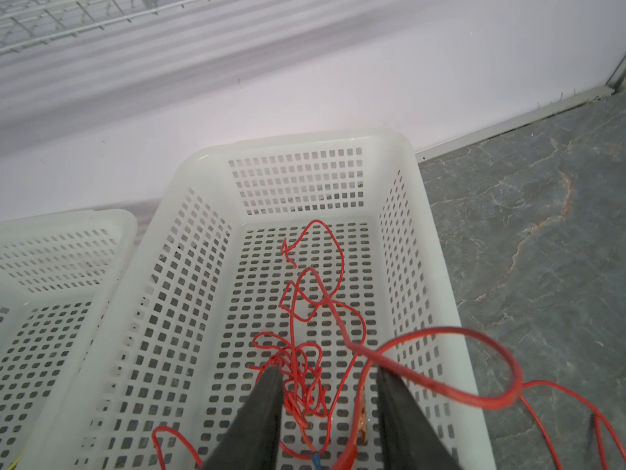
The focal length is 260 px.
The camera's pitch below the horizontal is 53°.
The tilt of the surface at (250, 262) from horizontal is 4°.
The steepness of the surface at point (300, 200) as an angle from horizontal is 77°.
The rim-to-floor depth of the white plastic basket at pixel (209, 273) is 0.099 m.
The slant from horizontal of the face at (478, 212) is 0°.
